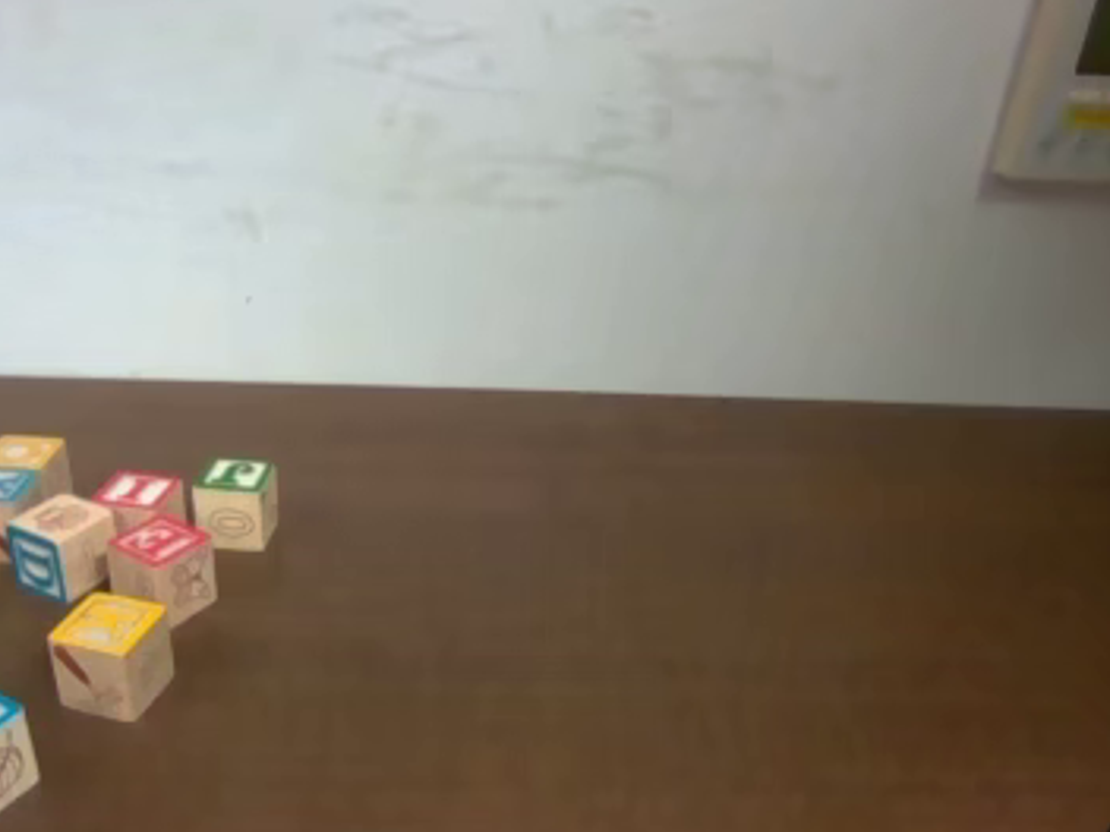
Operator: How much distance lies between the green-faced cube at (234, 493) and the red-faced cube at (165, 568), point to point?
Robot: 60 mm
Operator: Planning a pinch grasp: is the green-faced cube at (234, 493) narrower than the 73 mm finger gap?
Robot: yes
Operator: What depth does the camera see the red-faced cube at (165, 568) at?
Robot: 393 mm
